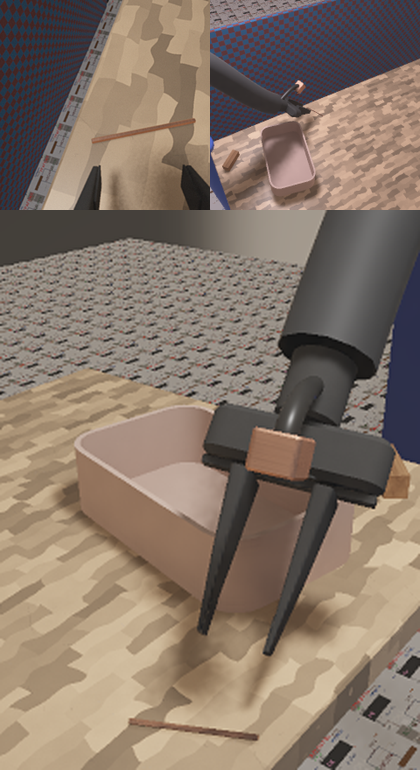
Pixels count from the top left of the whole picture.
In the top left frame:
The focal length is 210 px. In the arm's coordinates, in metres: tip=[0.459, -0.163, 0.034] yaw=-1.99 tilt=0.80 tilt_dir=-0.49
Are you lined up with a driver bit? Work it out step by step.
Driver bit: at (143, 130)
Going straight down, the gripper lands at: (131, 184)
Error right in the image ≈ 0.009 m
Error up in the image ≈ 0.036 m
Image right, in the arm's axes = (cos(yaw), sin(yaw)) = (cos(-1.99), sin(-1.99)) = (-0.407, -0.913)
Image up, in the arm's axes = (-sin(yaw), cos(yaw)) = (0.913, -0.407)
Move = error right × image right + error up × image up = 0.009 × (-0.407, -0.913) + 0.036 × (0.913, -0.407) = (0.029, -0.023) m
Target = tip + move = (0.459, -0.163) + (0.029, -0.023) = (0.488, -0.186) m
Length of the move = √(0.029² + (-0.023)²) = 0.037 m
Lined up (within 0.02 m)? 0.037 ≥ 0.02, so no
